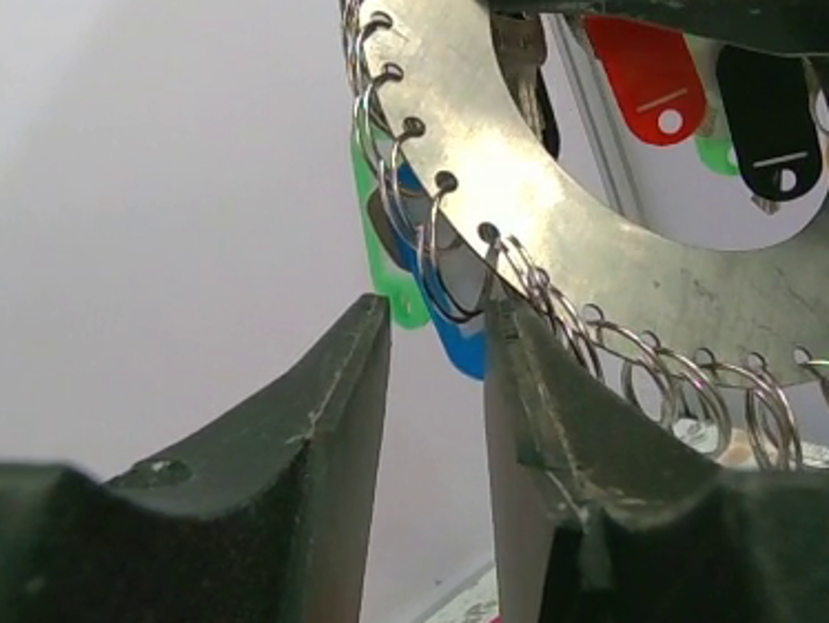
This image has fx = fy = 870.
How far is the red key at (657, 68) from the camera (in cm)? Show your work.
Real size ≈ 2.0 cm
Opposite edges: (612, 88), (690, 55)
Size in the image = √((690 - 612)² + (88 - 55)²) = 85 px
Depth = focal length · real size / size in the image = 870 · 2.0 / 85 = 20.5 cm
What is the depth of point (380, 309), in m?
0.136
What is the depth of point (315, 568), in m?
0.072
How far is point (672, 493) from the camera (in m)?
0.070
